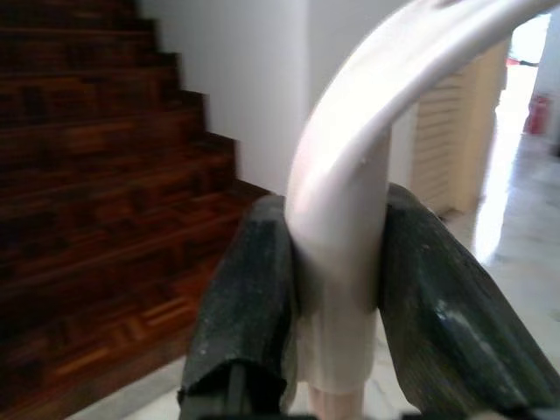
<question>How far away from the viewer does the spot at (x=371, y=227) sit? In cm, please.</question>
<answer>Somewhere near 6.8 cm.</answer>
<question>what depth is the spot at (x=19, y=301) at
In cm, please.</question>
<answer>About 92.6 cm.</answer>
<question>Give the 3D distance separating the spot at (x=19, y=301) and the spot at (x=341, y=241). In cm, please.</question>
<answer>Straight line: 113.3 cm.</answer>
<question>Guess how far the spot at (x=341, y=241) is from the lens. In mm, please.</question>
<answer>Its depth is about 67 mm.</answer>
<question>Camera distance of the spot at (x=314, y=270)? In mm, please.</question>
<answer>Close to 72 mm.</answer>
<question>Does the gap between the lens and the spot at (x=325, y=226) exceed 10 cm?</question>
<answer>No.</answer>
